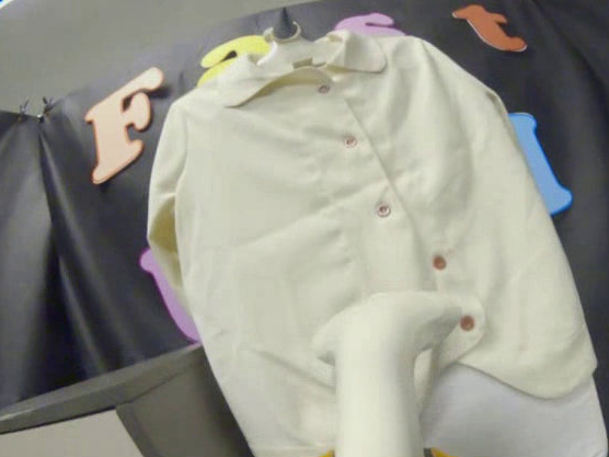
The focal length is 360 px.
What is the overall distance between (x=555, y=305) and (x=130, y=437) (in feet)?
1.373

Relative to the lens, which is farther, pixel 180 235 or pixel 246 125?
pixel 246 125

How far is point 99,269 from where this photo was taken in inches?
31.73

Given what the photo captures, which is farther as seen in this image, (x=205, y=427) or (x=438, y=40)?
(x=438, y=40)

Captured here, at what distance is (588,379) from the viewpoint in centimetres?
26.9

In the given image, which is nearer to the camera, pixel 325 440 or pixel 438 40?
pixel 325 440

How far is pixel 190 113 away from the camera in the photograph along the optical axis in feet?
1.497

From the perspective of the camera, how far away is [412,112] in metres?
0.414

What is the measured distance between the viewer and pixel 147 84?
87.3 cm

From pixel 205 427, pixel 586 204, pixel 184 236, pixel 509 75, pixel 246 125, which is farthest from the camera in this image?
pixel 509 75

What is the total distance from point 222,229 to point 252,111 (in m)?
0.176

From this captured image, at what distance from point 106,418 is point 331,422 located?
0.697ft

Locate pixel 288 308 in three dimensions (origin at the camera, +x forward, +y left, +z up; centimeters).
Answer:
(34.3, 1.7, -8.8)

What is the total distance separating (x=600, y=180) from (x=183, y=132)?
2.853 feet

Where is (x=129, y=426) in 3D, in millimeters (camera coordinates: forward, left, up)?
(197, 136, -146)

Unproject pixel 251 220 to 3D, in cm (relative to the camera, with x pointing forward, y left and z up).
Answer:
(38.2, 5.7, 1.1)

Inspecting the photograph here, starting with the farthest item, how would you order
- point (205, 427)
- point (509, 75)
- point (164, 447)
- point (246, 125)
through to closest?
1. point (509, 75)
2. point (246, 125)
3. point (205, 427)
4. point (164, 447)

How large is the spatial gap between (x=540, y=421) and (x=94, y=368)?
86.6 cm

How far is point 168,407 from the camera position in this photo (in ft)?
0.792

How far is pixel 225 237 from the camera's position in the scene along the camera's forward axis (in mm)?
379

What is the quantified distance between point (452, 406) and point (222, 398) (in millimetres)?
243

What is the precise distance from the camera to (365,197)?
1.237ft

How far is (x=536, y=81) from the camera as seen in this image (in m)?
0.775
